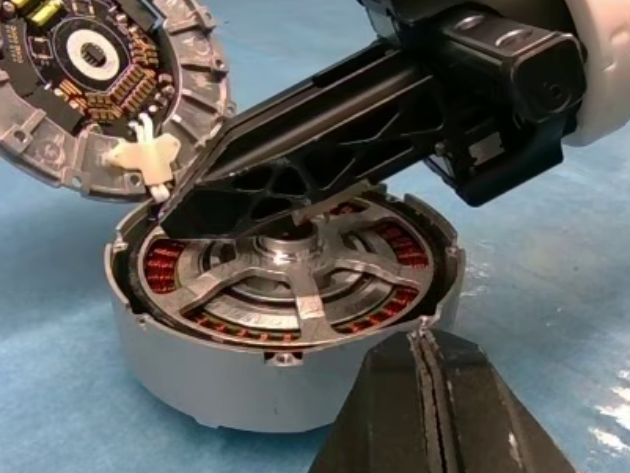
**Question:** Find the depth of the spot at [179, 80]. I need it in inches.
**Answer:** 8.1

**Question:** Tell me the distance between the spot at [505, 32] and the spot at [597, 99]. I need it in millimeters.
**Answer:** 30

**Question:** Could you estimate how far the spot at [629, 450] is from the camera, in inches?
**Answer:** 6.1

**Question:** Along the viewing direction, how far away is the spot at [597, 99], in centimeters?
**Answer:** 13.0

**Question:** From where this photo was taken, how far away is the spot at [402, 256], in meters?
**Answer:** 0.167

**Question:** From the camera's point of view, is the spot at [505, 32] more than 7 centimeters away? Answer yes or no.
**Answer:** yes

